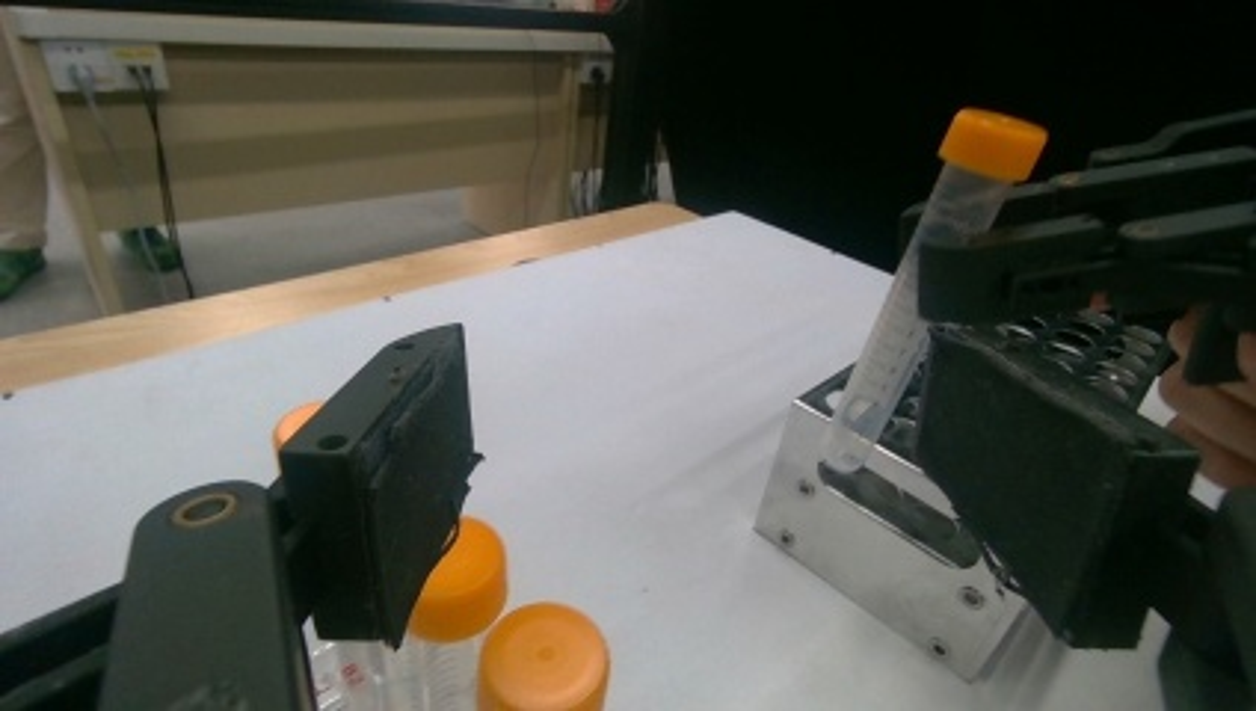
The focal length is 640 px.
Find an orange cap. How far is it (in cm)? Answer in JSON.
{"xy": [543, 653], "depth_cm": 10.0}
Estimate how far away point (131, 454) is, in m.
0.288
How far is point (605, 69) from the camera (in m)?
1.827
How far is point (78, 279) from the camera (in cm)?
179.0
